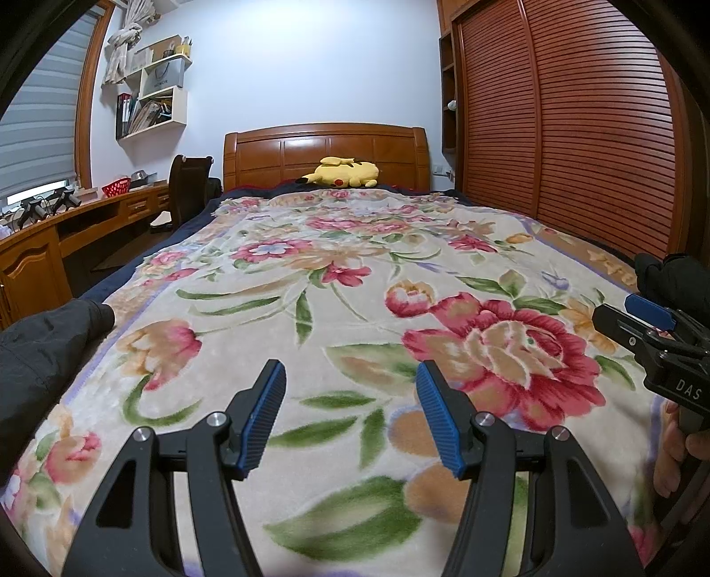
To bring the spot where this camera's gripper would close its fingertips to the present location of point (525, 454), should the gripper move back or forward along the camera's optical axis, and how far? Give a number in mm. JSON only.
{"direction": "back", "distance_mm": 72}

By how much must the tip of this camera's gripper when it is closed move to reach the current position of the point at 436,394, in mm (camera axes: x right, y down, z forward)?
(30, 1, -41)

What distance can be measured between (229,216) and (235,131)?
0.914m

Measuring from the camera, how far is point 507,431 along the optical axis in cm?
6.5

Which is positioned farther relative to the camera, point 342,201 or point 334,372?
point 342,201

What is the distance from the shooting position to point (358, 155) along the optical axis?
169.9 centimetres

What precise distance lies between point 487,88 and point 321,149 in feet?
3.776

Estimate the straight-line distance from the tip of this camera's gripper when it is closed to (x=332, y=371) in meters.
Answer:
0.149

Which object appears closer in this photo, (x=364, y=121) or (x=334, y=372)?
(x=334, y=372)

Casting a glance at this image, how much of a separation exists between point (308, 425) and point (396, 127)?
6.646 feet

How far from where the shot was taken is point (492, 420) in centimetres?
7.1

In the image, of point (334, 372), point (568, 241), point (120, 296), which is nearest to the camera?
point (334, 372)

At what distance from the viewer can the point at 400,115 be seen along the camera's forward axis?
1.693m

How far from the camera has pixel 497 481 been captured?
0.157 ft

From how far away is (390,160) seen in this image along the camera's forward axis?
173.7 centimetres

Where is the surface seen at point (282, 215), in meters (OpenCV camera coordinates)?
(-0.299, -0.337, 1.099)

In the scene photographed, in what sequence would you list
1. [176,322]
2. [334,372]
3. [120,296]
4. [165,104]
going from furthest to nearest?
[165,104], [120,296], [176,322], [334,372]

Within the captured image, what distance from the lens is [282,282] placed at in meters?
0.478

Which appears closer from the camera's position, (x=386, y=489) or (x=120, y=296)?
(x=386, y=489)

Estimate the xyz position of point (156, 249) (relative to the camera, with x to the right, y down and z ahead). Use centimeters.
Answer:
(-66.5, -15.5, 74.0)

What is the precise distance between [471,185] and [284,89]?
1.452m

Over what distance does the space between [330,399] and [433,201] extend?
4.590 ft

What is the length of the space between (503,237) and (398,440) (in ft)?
2.416

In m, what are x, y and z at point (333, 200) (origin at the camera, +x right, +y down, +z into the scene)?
(-0.105, -0.509, 1.410)

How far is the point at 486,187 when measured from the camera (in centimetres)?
132.1

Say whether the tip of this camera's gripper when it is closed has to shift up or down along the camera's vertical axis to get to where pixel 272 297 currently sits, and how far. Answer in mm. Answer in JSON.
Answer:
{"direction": "up", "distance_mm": 31}

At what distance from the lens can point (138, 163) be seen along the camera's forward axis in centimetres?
147.9
